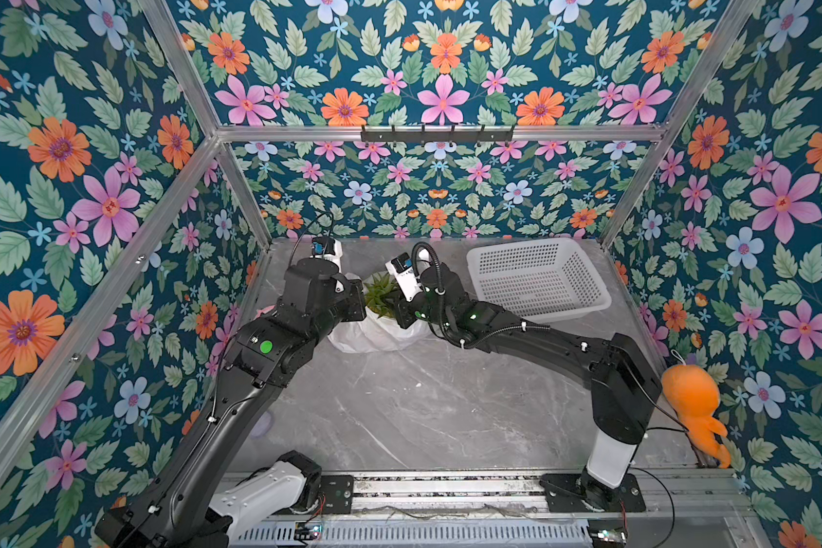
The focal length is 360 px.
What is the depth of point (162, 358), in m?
0.792
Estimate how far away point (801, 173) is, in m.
0.639
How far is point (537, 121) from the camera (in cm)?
94.1
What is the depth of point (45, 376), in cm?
51.6
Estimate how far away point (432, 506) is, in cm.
74.1
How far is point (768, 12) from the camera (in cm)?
69.9
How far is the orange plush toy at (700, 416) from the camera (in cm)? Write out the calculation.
Opposite edges: (683, 427), (718, 404)
Real span: about 9.1 cm
Span in pixels = sqrt((718 - 683)^2 + (427 - 404)^2) = 42 px
Depth = focal length * real span / span in pixels = 360 * 9.1 / 42 = 78.0 cm
